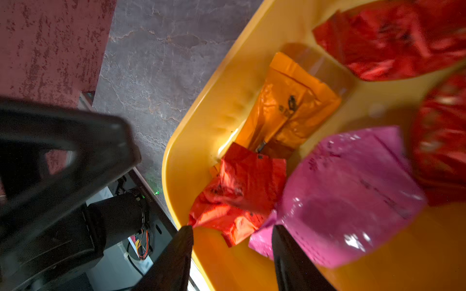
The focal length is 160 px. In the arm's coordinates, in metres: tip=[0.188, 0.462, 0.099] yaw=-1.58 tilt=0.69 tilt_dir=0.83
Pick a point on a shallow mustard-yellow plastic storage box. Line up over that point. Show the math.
Shallow mustard-yellow plastic storage box: at (421, 261)
Where the gripper would land: (254, 214)
Error right in the image: about 0.091 m
Error up in the image: about -0.006 m
Image right, in the arm's axes = (cos(yaw), sin(yaw)) = (cos(-1.58), sin(-1.58)) = (-0.009, -1.000)
Image up, in the arm's axes = (-sin(yaw), cos(yaw)) = (1.000, -0.009)
Move = error right * image right + error up * image up = 0.091 * (-0.009, -1.000) + (-0.006) * (1.000, -0.009) = (-0.007, -0.091) m
Goal = tip + move = (0.188, 0.462) + (-0.007, -0.091) = (0.181, 0.371) m
Length of the move = sqrt((-0.007)^2 + (-0.091)^2) = 0.091 m
Already lined up (within 0.02 m)? 0.091 >= 0.02, so no
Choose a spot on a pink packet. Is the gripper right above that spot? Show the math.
Pink packet: at (353, 198)
Where the gripper would land: (254, 214)
Error right in the image: about 0.061 m
Error up in the image: about 0.021 m
Image right, in the arm's axes = (cos(yaw), sin(yaw)) = (cos(-1.58), sin(-1.58)) = (-0.009, -1.000)
Image up, in the arm's axes = (-sin(yaw), cos(yaw)) = (1.000, -0.009)
Move = error right * image right + error up * image up = 0.061 * (-0.009, -1.000) + 0.021 * (1.000, -0.009) = (0.020, -0.061) m
Goal = tip + move = (0.188, 0.462) + (0.020, -0.061) = (0.208, 0.401) m
Length of the move = sqrt(0.020^2 + (-0.061)^2) = 0.064 m
Lined up (within 0.02 m)? 0.064 >= 0.02, so no
